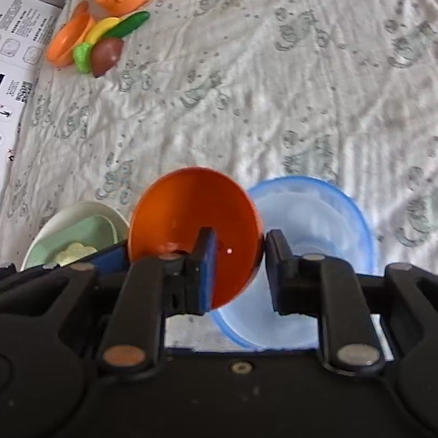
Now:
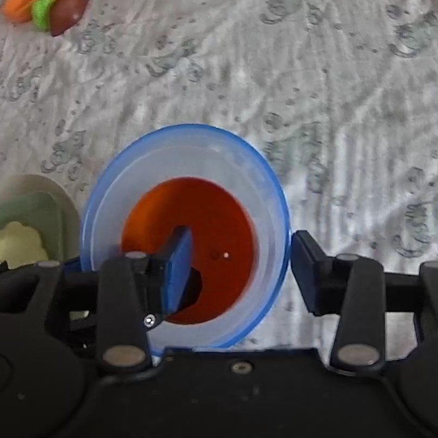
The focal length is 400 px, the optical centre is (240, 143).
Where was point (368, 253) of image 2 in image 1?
[373, 246]
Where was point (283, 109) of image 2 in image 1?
[298, 126]
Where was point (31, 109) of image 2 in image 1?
[82, 145]
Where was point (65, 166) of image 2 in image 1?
[117, 193]
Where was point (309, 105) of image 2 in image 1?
[321, 121]
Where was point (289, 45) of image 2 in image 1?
[301, 68]
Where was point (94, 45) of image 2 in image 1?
[133, 83]
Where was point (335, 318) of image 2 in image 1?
hidden
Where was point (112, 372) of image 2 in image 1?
on the gripper
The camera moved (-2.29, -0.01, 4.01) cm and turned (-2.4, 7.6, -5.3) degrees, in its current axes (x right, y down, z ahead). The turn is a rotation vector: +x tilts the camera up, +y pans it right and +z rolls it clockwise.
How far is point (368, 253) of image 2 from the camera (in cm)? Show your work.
In image 1: (373, 246)
Lens distortion: too large to triangulate
Depth ≈ 20.5 cm
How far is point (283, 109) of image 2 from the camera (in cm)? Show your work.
In image 1: (298, 126)
Lens distortion: small
Corrected for the turn = (298, 126) rotated by (2.4, -7.6, 5.3) degrees = (247, 112)
Shift in x = 247 − 283 = -36 px
Pixels from centre = 247 − 240 = 7 px
Depth = (focal length × move right − pixels from centre × move ahead) / shift = (400 × (-2.29) − 7 × 4.01) / (-36) = (-916 − 28.07) / (-36) = -944.07 / (-36) = 26.2 cm
